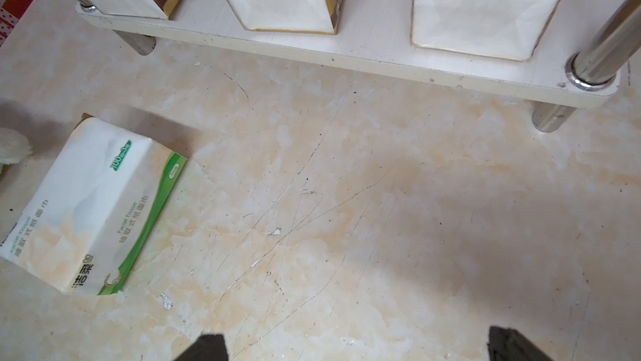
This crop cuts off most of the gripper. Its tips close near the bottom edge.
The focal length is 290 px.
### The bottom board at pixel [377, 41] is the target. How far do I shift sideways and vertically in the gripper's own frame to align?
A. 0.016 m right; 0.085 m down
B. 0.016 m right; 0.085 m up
B

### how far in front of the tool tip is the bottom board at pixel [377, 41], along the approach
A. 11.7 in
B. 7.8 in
B

